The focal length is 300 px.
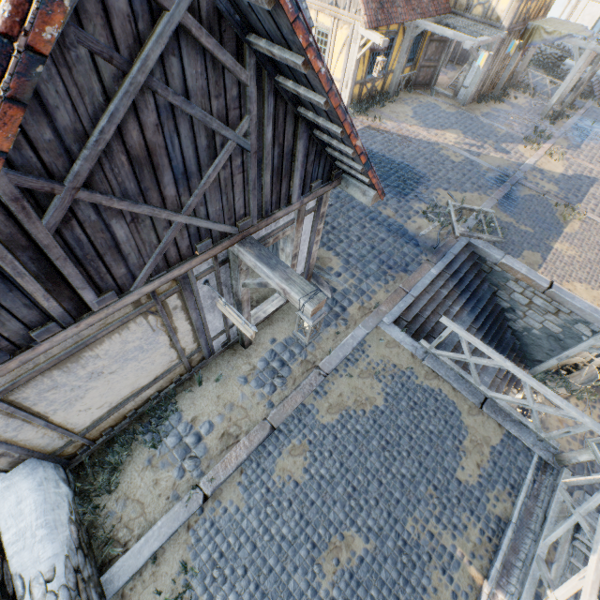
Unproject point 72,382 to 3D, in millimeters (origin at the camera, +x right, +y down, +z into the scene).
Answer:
(-2757, 1006, 3639)

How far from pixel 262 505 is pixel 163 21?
5710mm

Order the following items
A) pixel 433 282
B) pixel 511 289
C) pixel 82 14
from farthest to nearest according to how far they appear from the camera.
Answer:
pixel 511 289, pixel 433 282, pixel 82 14

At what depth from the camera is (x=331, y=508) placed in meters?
4.77

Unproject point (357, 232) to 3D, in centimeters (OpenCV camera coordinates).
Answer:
(167, -194, 870)

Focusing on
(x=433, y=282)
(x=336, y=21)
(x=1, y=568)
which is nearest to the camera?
(x=1, y=568)

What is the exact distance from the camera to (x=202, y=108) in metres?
2.43

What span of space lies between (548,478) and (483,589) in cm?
229

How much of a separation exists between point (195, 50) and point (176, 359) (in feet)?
13.9

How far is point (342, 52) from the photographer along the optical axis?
11.9m

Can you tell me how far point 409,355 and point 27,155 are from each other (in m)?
6.54

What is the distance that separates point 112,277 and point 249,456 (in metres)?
3.75

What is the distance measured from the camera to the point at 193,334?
4953 mm

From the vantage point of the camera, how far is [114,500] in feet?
14.9

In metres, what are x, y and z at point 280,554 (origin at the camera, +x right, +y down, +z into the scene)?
(-0.28, 3.71, 4.38)

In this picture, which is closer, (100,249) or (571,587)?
(100,249)

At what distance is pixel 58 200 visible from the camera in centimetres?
206

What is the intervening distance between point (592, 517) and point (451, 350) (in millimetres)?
3857

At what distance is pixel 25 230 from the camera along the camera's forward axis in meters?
2.06

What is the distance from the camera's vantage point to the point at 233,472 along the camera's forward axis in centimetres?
488

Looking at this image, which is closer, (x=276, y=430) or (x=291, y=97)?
(x=291, y=97)

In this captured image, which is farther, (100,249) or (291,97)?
(291,97)

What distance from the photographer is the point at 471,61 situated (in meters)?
14.3
